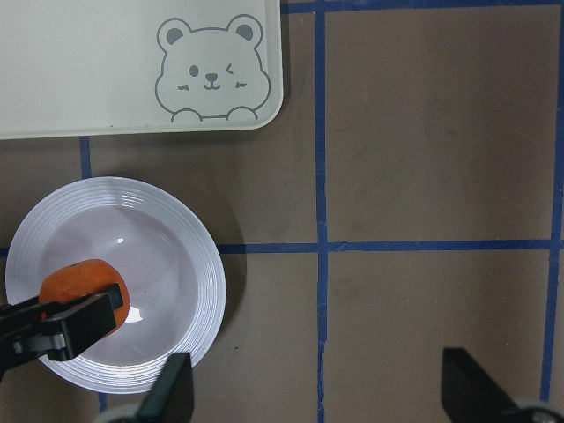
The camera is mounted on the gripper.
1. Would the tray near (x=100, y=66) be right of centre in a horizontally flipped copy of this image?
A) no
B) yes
B
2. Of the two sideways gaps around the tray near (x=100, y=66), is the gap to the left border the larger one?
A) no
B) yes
A
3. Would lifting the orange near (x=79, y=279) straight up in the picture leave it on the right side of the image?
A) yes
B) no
B
